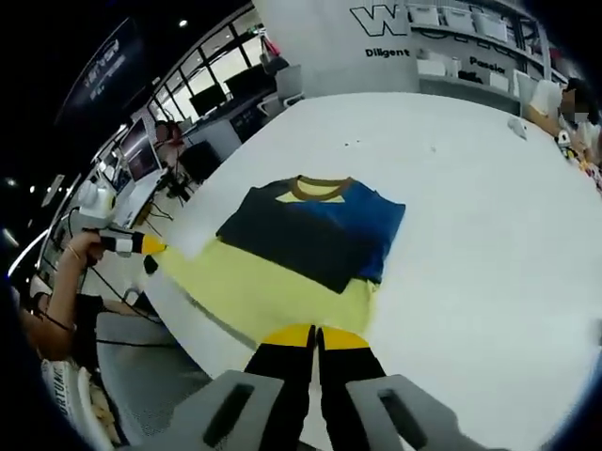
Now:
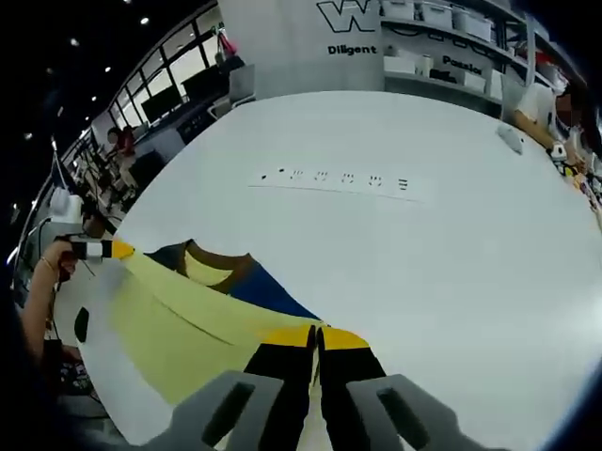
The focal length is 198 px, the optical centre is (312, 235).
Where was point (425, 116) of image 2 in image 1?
[450, 112]
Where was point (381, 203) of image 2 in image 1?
[421, 158]
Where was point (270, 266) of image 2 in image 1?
[364, 183]
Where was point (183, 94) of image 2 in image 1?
[227, 91]
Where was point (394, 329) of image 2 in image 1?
[435, 208]
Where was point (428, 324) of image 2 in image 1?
[453, 208]
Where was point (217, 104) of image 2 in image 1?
[266, 101]
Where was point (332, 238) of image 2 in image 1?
[397, 171]
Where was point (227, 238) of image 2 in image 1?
[330, 173]
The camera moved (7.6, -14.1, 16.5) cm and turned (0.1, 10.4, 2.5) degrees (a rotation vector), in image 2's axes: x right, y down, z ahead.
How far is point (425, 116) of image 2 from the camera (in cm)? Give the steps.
Same point in image 1: (450, 112)
Lens distortion: too large to triangulate
Depth by eye ≈ 41.2 cm
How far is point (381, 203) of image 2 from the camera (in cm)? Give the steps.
Same point in image 1: (421, 158)
Lens distortion: too large to triangulate
Depth by eye ≈ 24.9 cm
